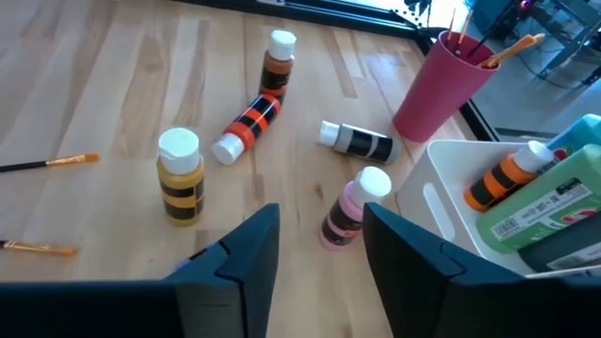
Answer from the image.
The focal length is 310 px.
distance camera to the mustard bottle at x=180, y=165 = 21.3 cm.
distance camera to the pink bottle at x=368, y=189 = 22.6 cm.
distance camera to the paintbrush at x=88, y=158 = 29.4 cm.
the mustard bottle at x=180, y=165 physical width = 3.1 cm.
